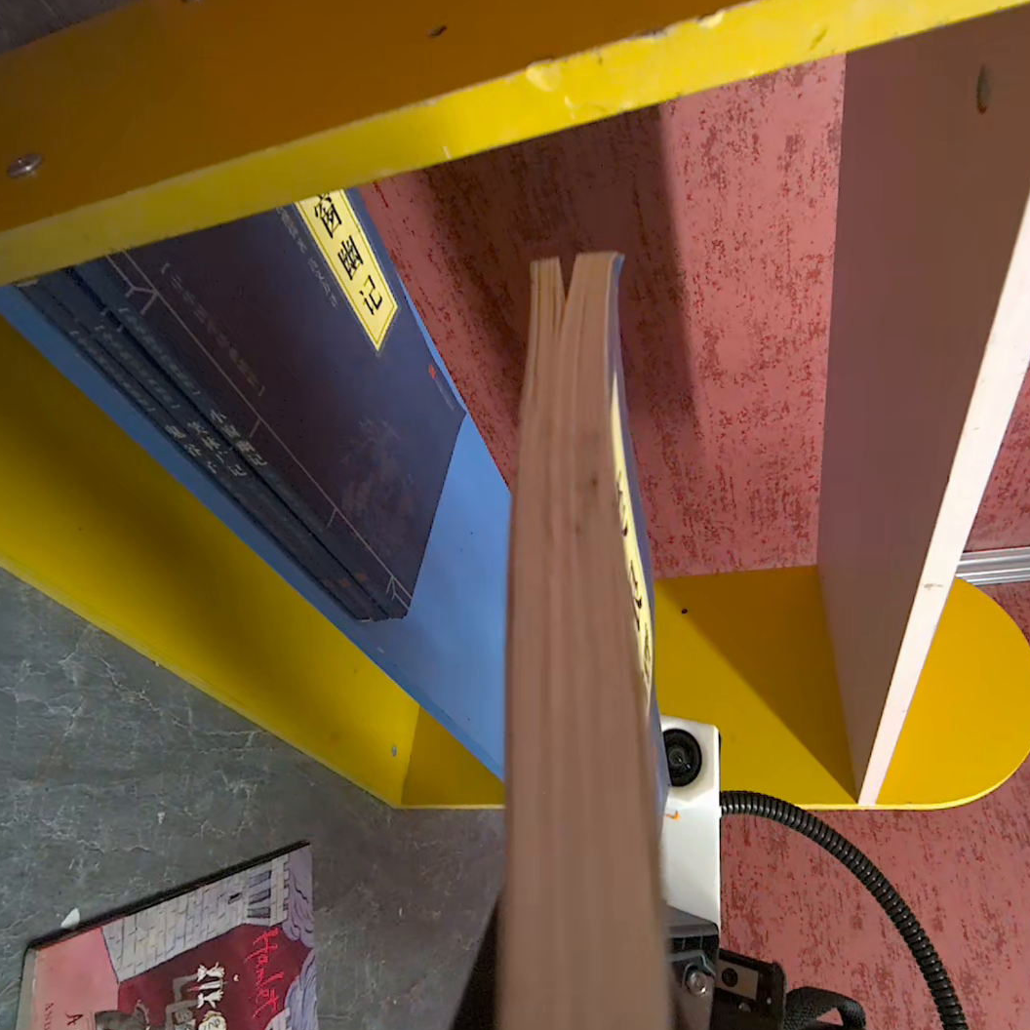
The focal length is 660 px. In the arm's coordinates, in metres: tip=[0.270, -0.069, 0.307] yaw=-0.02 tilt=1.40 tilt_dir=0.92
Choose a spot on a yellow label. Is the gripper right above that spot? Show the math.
Yellow label: pixel (341, 225)
Where the gripper would land: left of the image
Gap right in the image: about 0.059 m
Gap up in the image: about 0.233 m
Image right, in the arm's axes = (cos(yaw), sin(yaw)) = (cos(-0.02), sin(-0.02)) = (1.000, -0.020)
Image up, in the arm's axes = (-sin(yaw), cos(yaw)) = (0.020, 1.000)
Move = gap right * image right + gap up * image up = 0.059 * (1.000, -0.020) + 0.233 * (0.020, 1.000) = (0.064, 0.232) m
Target = tip + move = (0.270, -0.069) + (0.064, 0.232) = (0.334, 0.163) m
Distance to move = sqrt(0.064^2 + 0.232^2) = 0.241 m
Lined up (within 0.02 m)? 0.241 >= 0.02, so no
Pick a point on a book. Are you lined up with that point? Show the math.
Book: pixel (173, 997)
Where the gripper would land: left of the image
Gap right in the image: about 0.251 m
Gap up in the image: about -0.049 m
Image right, in the arm's axes = (cos(yaw), sin(yaw)) = (cos(-0.02), sin(-0.02)) = (1.000, -0.020)
Image up, in the arm's axes = (-sin(yaw), cos(yaw)) = (0.020, 1.000)
Move = gap right * image right + gap up * image up = 0.251 * (1.000, -0.020) + (-0.049) * (0.020, 1.000) = (0.250, -0.054) m
Target = tip + move = (0.270, -0.069) + (0.250, -0.054) = (0.520, -0.123) m
Distance to move = sqrt(0.250^2 + (-0.054)^2) = 0.256 m
Lined up (within 0.02 m)? 0.256 >= 0.02, so no
